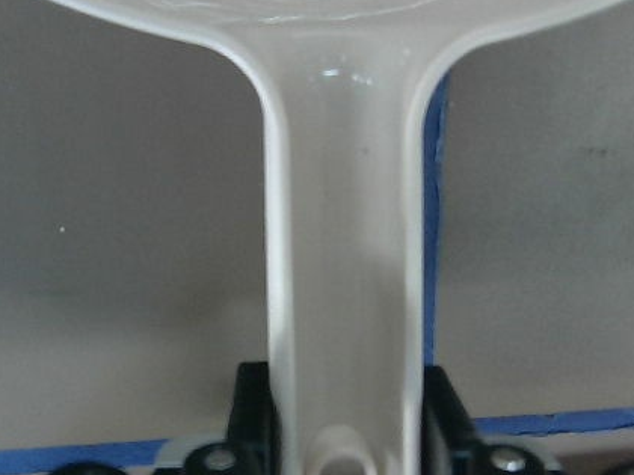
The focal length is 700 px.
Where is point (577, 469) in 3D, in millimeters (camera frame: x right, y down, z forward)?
(92, 83, 250)

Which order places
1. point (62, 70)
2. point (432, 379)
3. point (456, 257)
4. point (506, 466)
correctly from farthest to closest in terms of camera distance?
1. point (456, 257)
2. point (62, 70)
3. point (432, 379)
4. point (506, 466)

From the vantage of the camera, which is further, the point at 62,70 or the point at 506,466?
the point at 62,70

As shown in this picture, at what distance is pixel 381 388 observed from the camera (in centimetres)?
14.6

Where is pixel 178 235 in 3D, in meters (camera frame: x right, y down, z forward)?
(-0.044, 0.000, 0.219)

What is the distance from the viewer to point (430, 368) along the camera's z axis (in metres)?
0.150

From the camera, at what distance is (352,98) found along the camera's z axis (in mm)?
148

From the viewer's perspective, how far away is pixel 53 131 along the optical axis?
0.209 meters

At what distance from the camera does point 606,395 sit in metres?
0.247

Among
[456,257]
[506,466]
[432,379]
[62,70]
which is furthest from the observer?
[456,257]

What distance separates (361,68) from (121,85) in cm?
9.2

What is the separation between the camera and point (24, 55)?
0.669ft

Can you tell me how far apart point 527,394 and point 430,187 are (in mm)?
81

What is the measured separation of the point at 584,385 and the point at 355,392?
0.130m

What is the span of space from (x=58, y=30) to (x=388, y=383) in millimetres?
141

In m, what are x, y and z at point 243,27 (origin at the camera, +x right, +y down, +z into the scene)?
(-0.015, -0.043, 0.143)

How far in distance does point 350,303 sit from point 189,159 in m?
0.090

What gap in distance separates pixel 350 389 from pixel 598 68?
0.459 feet

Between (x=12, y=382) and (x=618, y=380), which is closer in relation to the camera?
(x=12, y=382)

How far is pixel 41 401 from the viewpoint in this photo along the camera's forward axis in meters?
0.223

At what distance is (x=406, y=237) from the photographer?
0.146 m

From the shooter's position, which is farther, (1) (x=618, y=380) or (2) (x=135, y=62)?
(1) (x=618, y=380)

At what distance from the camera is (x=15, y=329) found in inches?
8.60
